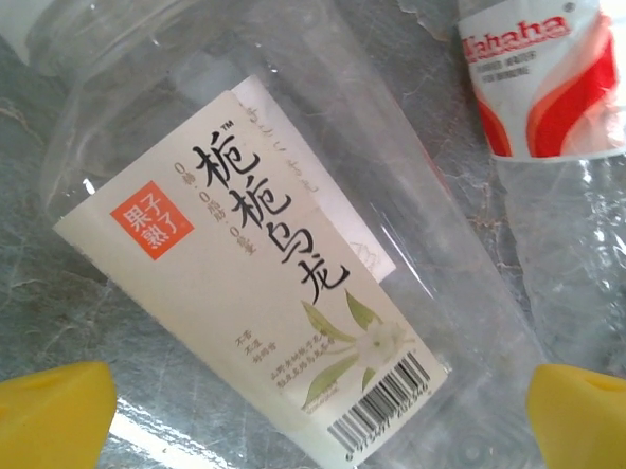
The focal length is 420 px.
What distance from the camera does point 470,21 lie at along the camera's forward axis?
135 mm

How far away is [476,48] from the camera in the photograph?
0.135 metres

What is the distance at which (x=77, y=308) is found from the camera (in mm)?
112

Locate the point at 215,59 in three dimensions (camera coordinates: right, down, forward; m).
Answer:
(-0.028, -0.050, 0.118)

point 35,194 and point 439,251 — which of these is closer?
point 35,194

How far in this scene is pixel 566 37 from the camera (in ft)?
0.350

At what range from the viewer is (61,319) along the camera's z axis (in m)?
0.111

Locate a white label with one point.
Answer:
(246, 292)

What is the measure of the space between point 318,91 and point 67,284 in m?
0.091

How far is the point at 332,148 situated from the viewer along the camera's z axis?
0.445 feet

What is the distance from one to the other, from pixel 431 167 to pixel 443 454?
119 mm

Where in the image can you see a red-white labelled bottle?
(553,70)

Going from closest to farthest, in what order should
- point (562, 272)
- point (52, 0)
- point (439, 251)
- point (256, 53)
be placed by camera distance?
point (52, 0), point (256, 53), point (439, 251), point (562, 272)

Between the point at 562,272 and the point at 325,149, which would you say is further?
the point at 562,272

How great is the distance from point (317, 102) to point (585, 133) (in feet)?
0.253

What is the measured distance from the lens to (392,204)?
148 millimetres

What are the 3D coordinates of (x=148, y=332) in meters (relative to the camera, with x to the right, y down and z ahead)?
(-0.047, 0.028, 0.120)

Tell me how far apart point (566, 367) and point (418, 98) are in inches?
3.85

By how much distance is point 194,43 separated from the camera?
0.377ft
